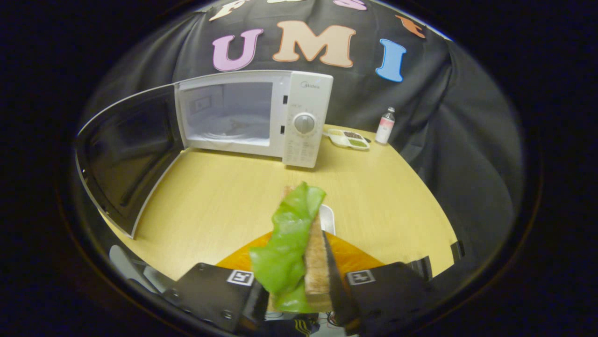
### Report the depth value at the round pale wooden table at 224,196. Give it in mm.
~275 millimetres

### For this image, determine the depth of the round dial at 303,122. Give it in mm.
~285 millimetres

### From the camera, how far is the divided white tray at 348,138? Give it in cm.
~56.3 centimetres

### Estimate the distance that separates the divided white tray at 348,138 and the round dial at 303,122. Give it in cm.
~33.7 centimetres

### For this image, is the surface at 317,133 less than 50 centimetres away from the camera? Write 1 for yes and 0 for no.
1

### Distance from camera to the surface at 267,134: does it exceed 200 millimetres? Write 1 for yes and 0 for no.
1

